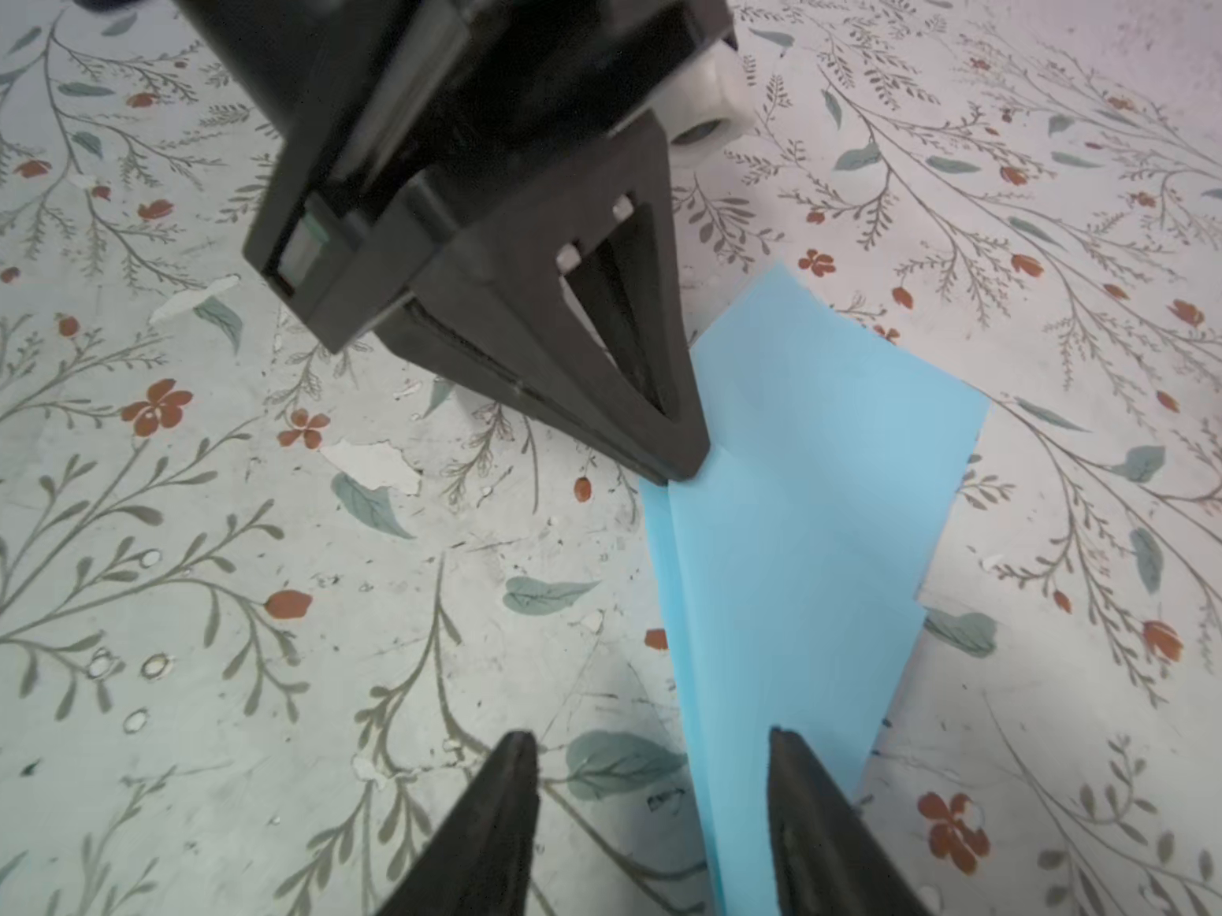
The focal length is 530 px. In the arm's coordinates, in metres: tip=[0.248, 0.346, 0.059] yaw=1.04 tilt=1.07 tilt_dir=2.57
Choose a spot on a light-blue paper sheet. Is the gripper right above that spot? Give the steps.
Light-blue paper sheet: at (792, 543)
Going straight down, the gripper lands at: (637, 783)
Error right in the picture ≈ 0.047 m
Error up in the picture ≈ 0.059 m
Picture right, in the arm's axes = (cos(yaw), sin(yaw)) = (cos(1.04), sin(1.04)) = (0.506, 0.862)
Picture up, in the arm's axes = (-sin(yaw), cos(yaw)) = (-0.862, 0.506)
Move = error right · picture right + error up · picture up = 0.047 · (0.506, 0.862) + 0.059 · (-0.862, 0.506) = (-0.027, 0.070) m
Goal = tip + move = (0.248, 0.346) + (-0.027, 0.070) = (0.221, 0.416) m
Length of the move = √((-0.027)² + 0.070²) = 0.075 m
Lined up (within 0.02 m)? 0.075 ≥ 0.02, so no
